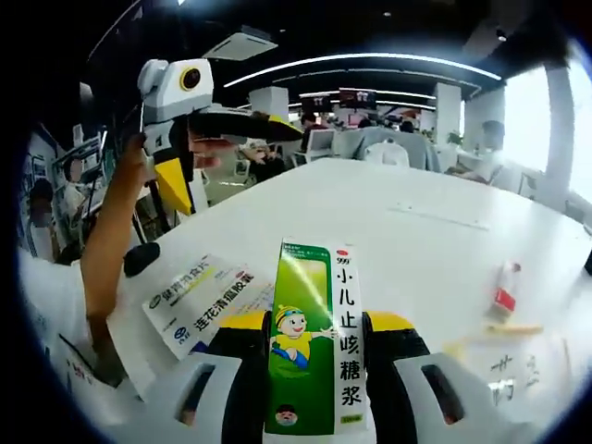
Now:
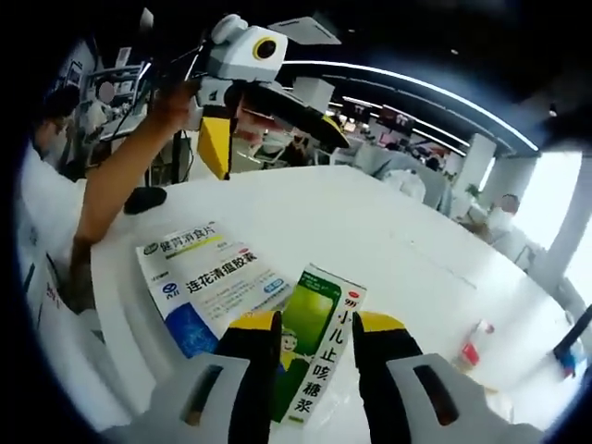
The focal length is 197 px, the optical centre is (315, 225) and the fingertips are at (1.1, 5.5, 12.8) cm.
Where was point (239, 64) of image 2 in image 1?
[171, 102]
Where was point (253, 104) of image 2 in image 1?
[201, 132]
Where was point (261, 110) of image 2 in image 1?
[210, 135]
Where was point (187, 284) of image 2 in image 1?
[195, 324]
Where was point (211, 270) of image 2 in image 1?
[214, 303]
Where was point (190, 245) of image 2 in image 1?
[189, 286]
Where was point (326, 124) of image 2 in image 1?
[275, 124]
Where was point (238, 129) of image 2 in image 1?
[196, 161]
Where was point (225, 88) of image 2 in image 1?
[168, 129]
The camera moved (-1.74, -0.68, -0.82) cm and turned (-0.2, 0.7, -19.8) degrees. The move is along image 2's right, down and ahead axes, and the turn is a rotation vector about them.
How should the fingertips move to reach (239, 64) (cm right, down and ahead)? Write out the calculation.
Match in image 1: (171, 102)
Lens distortion: too large to triangulate
Depth by eye ≈ 13.4 cm
Right of the camera ≈ -7.5 cm
Down from the camera ≈ -15.9 cm
From the fingertips = (right, down, depth) - fingertips = (-7.5, -15.9, 13.4) - (1.1, 5.5, 12.8) = (-8.6, -21.4, 0.6) cm
Between the fingers? no
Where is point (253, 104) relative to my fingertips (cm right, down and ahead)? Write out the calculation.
Match in image 1: (201, 132)
Lens distortion: too large to triangulate
Depth by eye ≈ 19.9 cm
Right of the camera ≈ -7.5 cm
Down from the camera ≈ -14.7 cm
From the fingertips = (right, down, depth) - fingertips = (-7.5, -14.7, 19.9) - (1.1, 5.5, 12.8) = (-8.6, -20.2, 7.1) cm
Between the fingers? no
